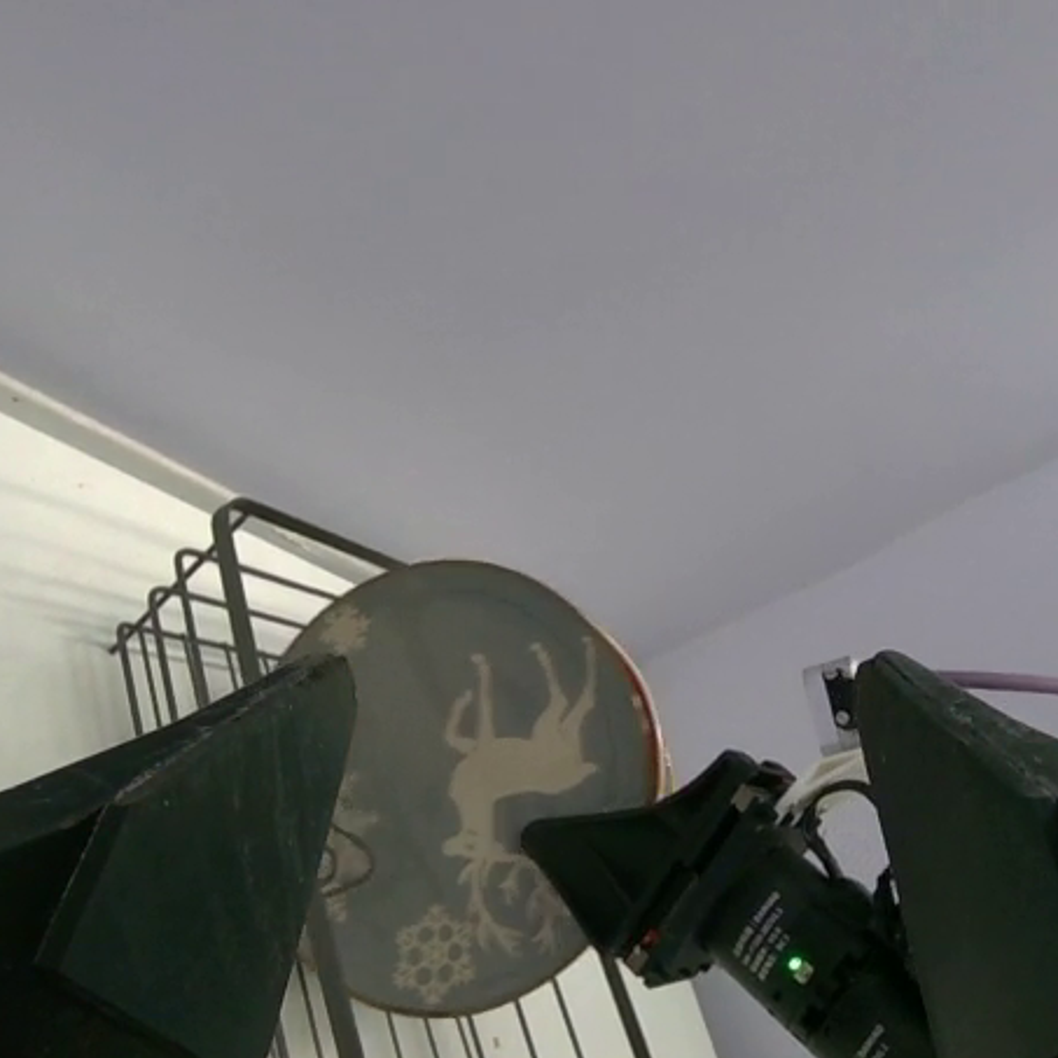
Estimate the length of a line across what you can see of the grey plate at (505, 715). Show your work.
Physical span ≈ 20.2 cm
Edge pixels: (450, 562), (519, 995)
Span in the image = sqrt((519 - 450)^2 + (995 - 562)^2) = 438 px
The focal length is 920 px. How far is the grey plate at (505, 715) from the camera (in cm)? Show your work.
Depth = focal length * physical span / span in the image = 920 * 20.2 / 438 = 42.4 cm
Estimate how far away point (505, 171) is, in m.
0.503
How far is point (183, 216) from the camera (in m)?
0.463
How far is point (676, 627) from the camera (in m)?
1.107
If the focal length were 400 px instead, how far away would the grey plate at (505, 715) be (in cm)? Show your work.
Depth = focal length * physical span / span in the image = 400 * 20.2 / 438 = 18.4 cm
